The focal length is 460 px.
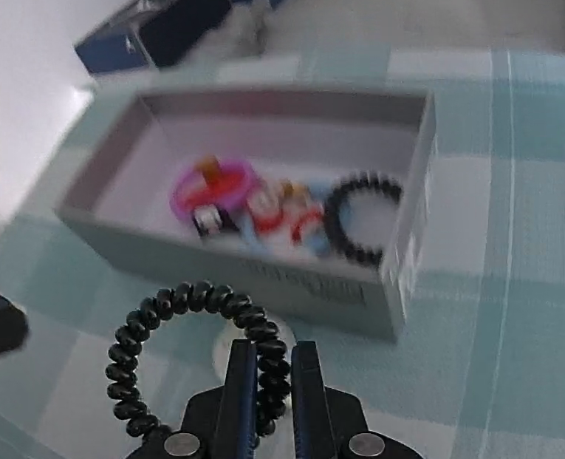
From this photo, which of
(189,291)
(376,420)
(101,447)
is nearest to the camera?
(189,291)

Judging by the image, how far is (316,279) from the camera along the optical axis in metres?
0.165

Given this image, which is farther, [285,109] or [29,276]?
[29,276]

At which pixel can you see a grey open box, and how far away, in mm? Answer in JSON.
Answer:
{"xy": [145, 245], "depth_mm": 206}

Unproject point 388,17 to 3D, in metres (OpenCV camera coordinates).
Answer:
(0.292, -0.579, 1.128)

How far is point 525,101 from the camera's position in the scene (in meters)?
0.249

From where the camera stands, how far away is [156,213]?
288mm

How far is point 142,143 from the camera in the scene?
0.916 ft

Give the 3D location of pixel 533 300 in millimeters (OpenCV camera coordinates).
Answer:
(114, 32, 183)

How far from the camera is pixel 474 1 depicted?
1076 millimetres

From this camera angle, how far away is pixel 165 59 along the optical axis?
0.986 m

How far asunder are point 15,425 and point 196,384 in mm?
129

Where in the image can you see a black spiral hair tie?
(174, 337)

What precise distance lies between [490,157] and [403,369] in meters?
0.128

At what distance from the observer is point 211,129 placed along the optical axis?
27.6cm

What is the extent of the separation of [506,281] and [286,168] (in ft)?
0.466

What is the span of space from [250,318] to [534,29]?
1167 millimetres

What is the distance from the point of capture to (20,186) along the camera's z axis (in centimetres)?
99.3

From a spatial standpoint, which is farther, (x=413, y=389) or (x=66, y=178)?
(x=66, y=178)

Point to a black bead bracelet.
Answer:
(359,219)
